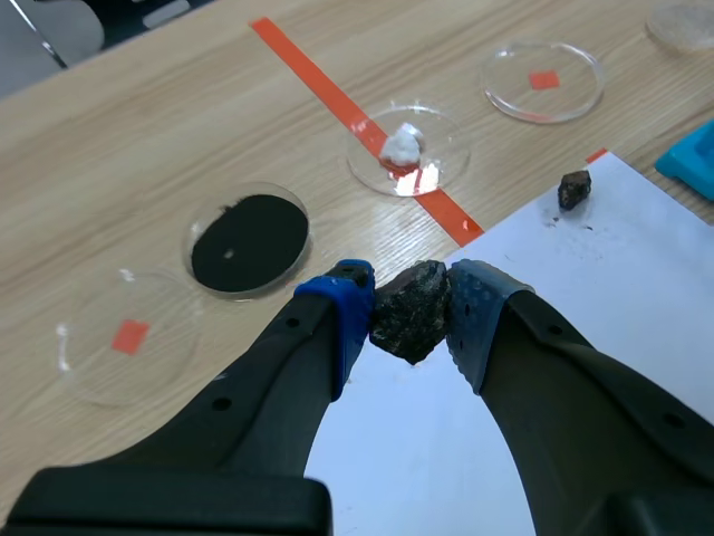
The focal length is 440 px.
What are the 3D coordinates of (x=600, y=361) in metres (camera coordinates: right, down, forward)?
(0.045, 0.016, 0.082)

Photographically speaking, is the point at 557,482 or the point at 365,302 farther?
the point at 365,302

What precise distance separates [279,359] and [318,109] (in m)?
0.309

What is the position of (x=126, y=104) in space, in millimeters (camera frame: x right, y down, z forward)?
(-204, -150, 379)

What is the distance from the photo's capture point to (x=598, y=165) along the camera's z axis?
0.305 metres

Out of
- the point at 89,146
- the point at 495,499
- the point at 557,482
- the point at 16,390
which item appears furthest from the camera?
the point at 89,146

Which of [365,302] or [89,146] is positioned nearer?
[365,302]

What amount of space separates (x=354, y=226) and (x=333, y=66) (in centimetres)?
16.9

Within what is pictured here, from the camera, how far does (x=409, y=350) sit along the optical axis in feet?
0.444

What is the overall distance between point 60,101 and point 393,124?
300 mm

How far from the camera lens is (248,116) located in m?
0.359

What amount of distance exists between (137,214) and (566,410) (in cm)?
32.0

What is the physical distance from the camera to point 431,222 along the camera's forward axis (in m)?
0.296

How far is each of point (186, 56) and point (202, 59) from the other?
1.8 centimetres

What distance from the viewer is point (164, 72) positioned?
39.6 centimetres

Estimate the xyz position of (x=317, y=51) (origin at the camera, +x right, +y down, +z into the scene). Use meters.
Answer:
(-0.039, -0.201, 0.391)

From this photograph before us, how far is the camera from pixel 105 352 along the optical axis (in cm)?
27.2

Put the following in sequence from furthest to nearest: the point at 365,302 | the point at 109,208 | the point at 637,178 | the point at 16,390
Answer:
the point at 109,208
the point at 637,178
the point at 16,390
the point at 365,302

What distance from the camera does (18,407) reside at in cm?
26.0

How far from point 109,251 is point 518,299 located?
0.970 ft

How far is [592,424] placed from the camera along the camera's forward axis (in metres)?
0.078

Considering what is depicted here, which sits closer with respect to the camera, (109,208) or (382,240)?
(382,240)

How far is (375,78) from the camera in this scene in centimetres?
36.8
